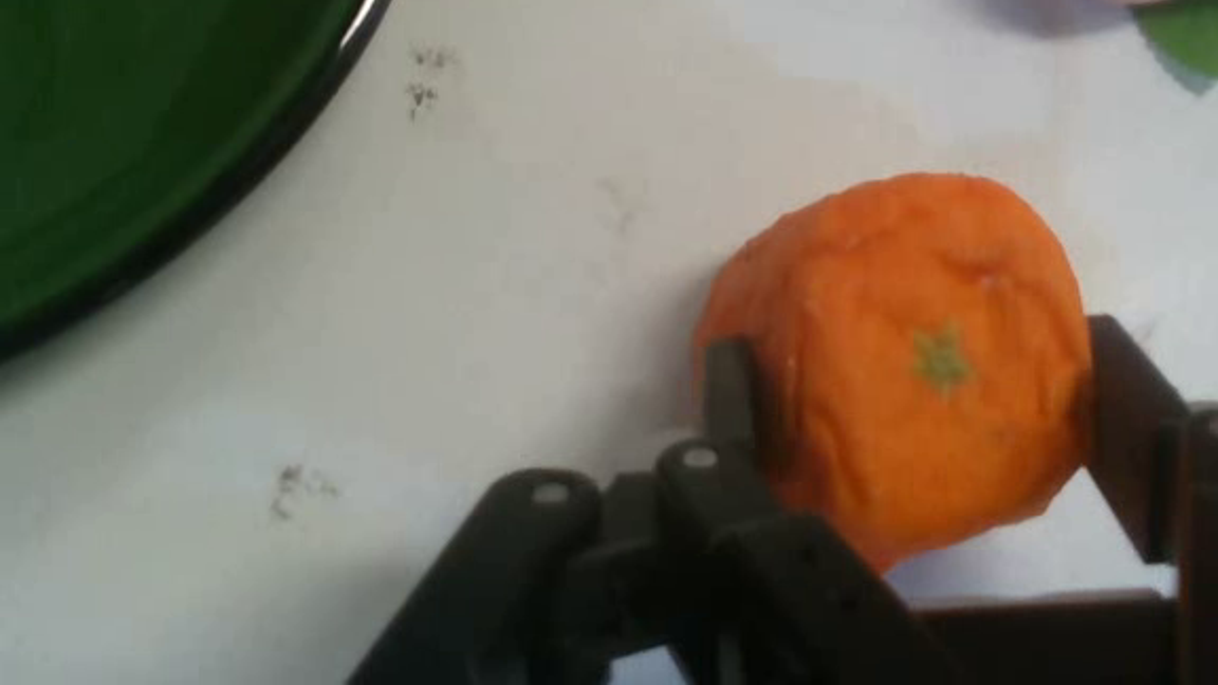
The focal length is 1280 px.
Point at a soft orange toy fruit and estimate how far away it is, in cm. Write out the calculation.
Pixel: (910, 305)
Edge pixels: (835, 194), (979, 531)
Size in the image = √((979 − 835)² + (531 − 194)²) = 366 px
Actual size ≈ 4.9 cm
Distance from the camera = focal length × actual size / size in the image = 1280 × 4.9 / 366 = 17.1 cm
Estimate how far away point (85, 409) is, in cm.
21.3
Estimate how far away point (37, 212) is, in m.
0.217
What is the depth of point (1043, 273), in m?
0.172
